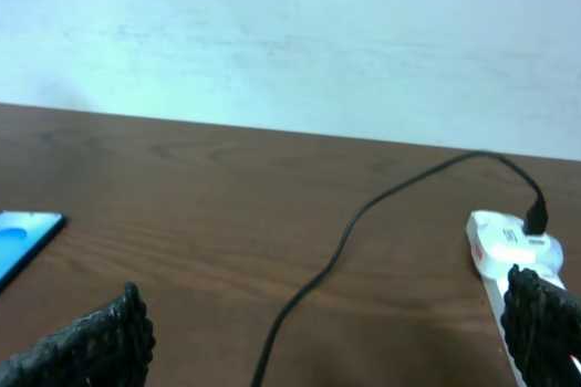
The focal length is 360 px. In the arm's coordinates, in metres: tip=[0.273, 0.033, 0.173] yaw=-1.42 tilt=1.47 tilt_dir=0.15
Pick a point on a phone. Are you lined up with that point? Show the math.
Phone: at (13, 237)
Going straight down, the gripper lands: below the image
Gap right in the image ≈ -0.301 m
Gap up in the image ≈ 0.216 m
Image right, in the arm's axes = (cos(yaw), sin(yaw)) = (cos(-1.42), sin(-1.42)) = (0.150, -0.989)
Image up, in the arm's axes = (-sin(yaw), cos(yaw)) = (0.989, 0.150)
Move = gap right · image right + gap up · image up = -0.301 · (0.150, -0.989) + 0.216 · (0.989, 0.150) = (0.168, 0.330) m
New position = tip + move = (0.273, 0.033) + (0.168, 0.330) = (0.441, 0.363) m
Length of the move = √(0.168² + 0.330²) = 0.370 m
Lined up (within 0.02 m)? 0.370 ≥ 0.02, so no
